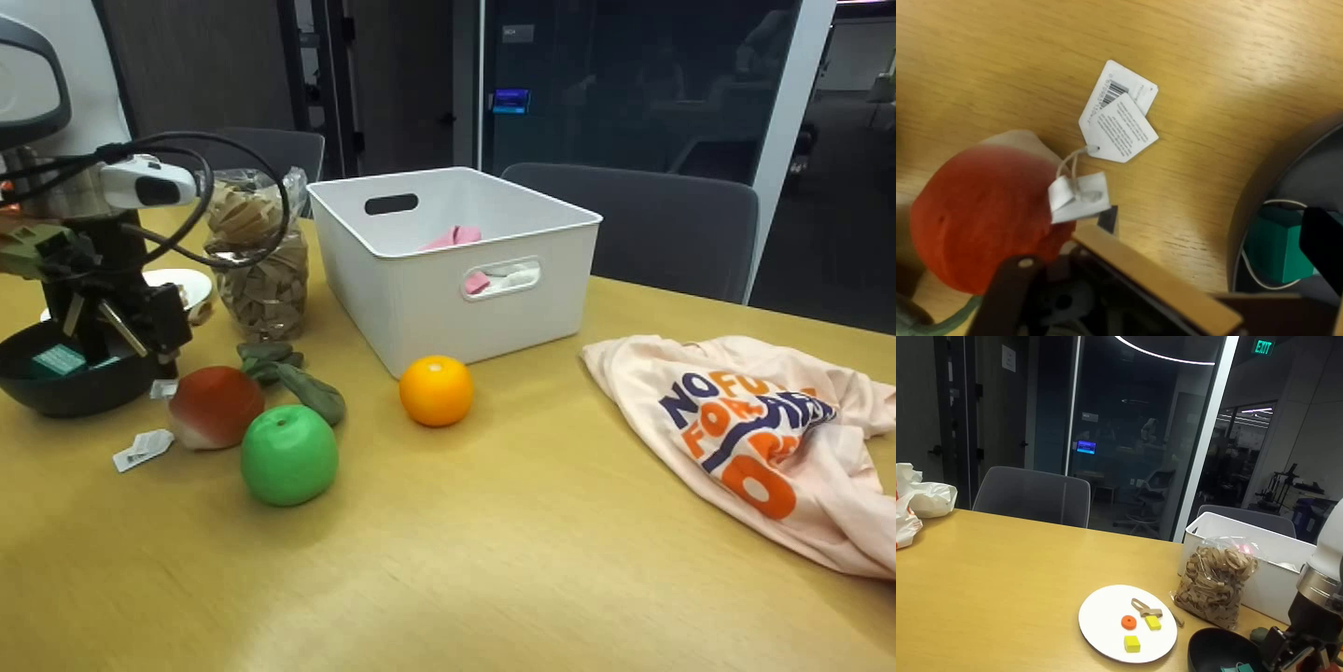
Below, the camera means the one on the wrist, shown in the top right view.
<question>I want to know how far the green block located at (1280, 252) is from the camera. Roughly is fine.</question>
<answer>175 millimeters</answer>
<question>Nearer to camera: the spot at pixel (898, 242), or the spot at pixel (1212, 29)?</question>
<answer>The spot at pixel (1212, 29)</answer>
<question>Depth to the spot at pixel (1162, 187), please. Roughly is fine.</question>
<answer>211 millimeters</answer>
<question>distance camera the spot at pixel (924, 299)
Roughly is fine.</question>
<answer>236 millimeters</answer>
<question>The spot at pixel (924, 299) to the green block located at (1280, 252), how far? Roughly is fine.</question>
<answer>226 millimeters</answer>
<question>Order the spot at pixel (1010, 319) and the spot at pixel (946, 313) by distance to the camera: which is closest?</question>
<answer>The spot at pixel (1010, 319)</answer>
